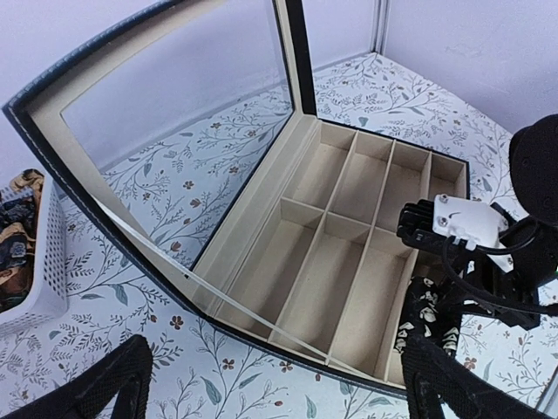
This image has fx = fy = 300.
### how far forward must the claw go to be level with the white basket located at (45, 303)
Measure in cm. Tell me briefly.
12.4 centimeters forward.

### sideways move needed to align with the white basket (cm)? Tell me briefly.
Roughly 27.0 centimeters to the left.

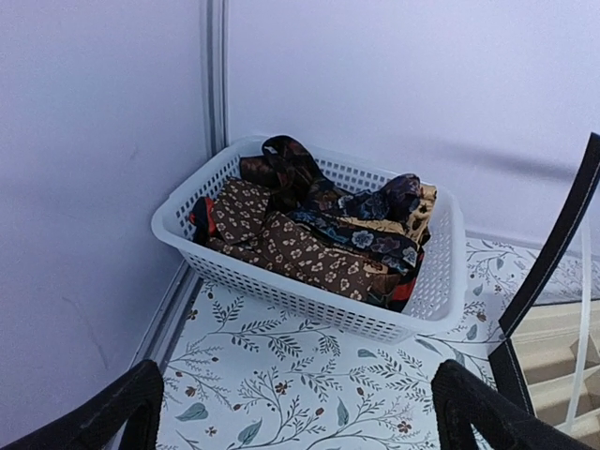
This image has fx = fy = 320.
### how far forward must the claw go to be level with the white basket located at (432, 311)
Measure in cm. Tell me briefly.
17.6 centimeters forward.

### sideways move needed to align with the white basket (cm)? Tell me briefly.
Roughly 14.3 centimeters to the right.

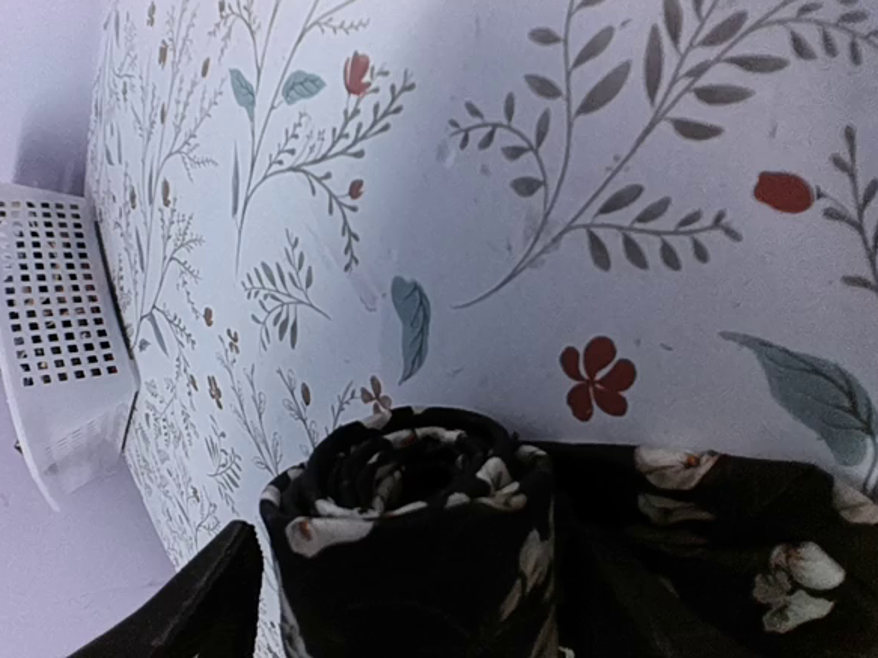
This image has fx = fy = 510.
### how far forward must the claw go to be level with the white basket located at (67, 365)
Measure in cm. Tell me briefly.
19.5 centimeters forward.

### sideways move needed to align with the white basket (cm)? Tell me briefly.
Roughly 25.1 centimeters to the left.

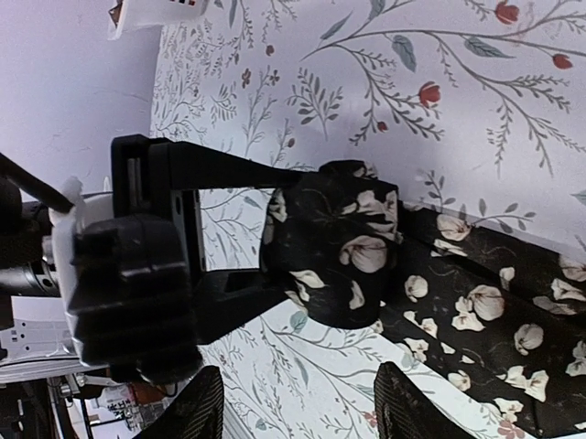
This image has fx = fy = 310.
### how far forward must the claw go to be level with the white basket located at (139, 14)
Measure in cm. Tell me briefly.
27.6 centimeters forward.

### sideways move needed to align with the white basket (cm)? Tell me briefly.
Roughly 17.2 centimeters to the left.

